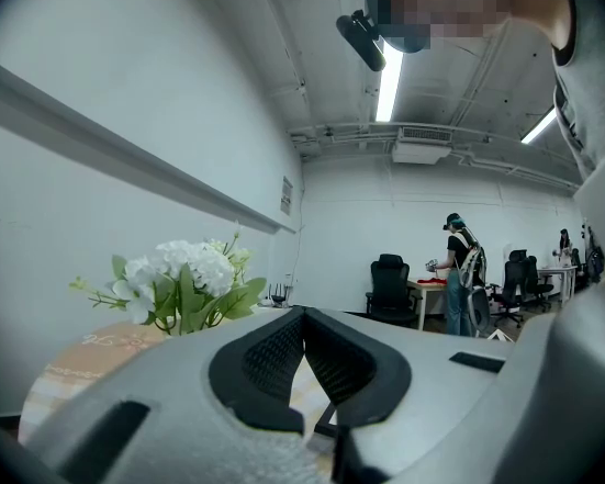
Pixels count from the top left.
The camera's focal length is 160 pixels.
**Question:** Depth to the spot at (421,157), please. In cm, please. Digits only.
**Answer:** 219

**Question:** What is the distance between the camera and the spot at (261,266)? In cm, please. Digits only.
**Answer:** 213

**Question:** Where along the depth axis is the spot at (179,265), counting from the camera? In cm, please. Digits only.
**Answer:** 13

